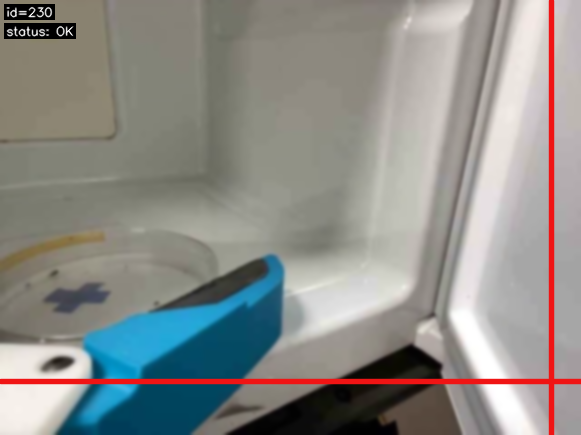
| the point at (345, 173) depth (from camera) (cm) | 23 |
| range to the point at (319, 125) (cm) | 25 |
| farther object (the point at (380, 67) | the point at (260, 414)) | point at (380, 67) |
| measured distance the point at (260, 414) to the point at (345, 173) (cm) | 13 |
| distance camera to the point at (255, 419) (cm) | 18 |
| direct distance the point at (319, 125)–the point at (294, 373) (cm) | 14 |
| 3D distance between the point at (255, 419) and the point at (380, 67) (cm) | 17 |
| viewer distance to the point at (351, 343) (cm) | 19 |
